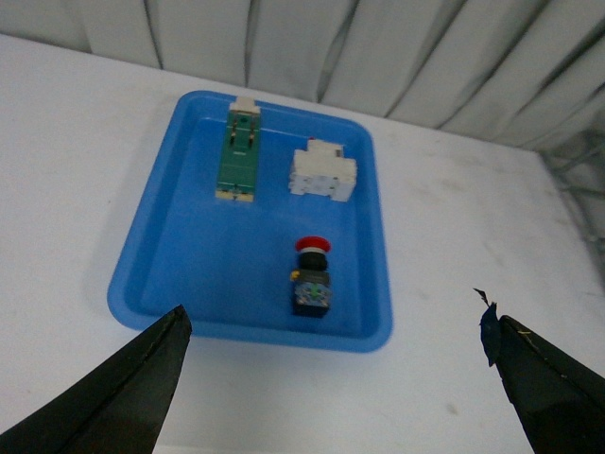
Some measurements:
1. Report the depth difference of the surface at (321, 20) with respect to the blue tray located at (150, 274).
A) 8 centimeters
B) 4 centimeters
A
2. Give me the direct distance from the surface at (173, 242) to the blue tray located at (150, 274).
A) 2 centimeters
B) 4 centimeters
B
3. how far away is the surface at (545, 89) from the camera in this shot
A) 52 centimeters
B) 103 centimeters
C) 202 centimeters
A
4. Depth comparison between the surface at (337, 76) and the surface at (354, 304): which is farther?
A) the surface at (337, 76)
B) the surface at (354, 304)
A
5. How far is the surface at (173, 242) from where the picture was taken?
A) 39 centimeters
B) 161 centimeters
C) 63 centimeters
D) 101 centimeters
A
